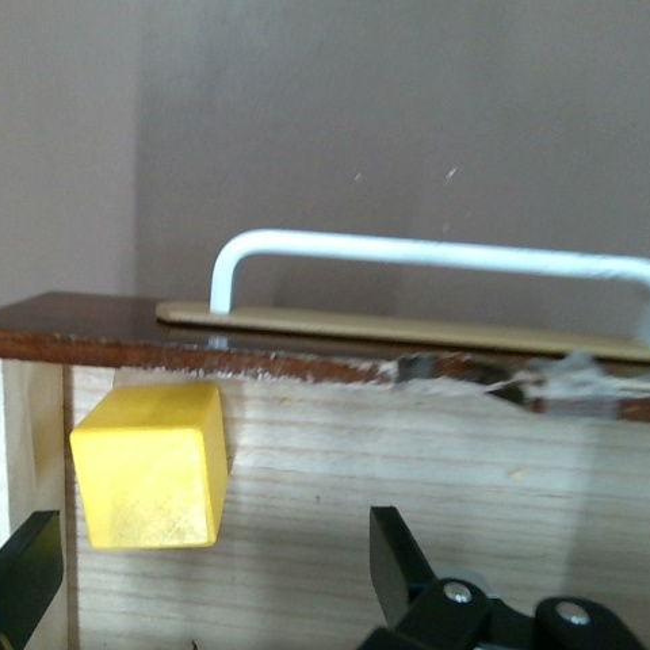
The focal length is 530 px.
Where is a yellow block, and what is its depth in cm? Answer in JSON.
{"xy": [149, 450], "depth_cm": 18.6}
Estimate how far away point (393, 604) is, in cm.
12.3
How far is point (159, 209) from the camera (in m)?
0.32
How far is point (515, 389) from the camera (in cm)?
16.4
